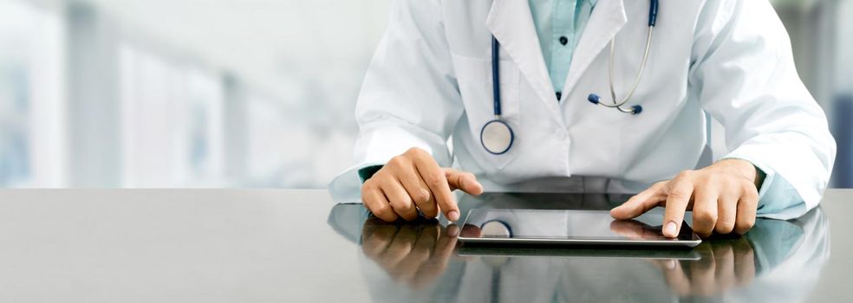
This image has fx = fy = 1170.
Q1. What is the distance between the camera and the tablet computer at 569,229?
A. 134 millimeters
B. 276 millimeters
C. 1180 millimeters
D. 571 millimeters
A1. C.

